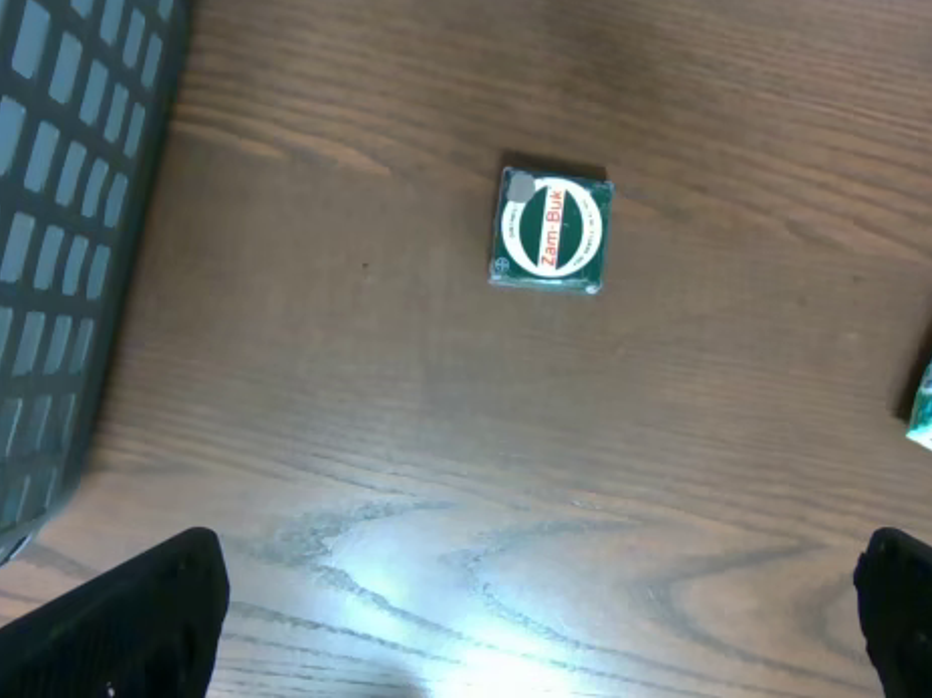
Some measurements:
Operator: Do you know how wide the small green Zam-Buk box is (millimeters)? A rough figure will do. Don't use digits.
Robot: sixty-one millimetres
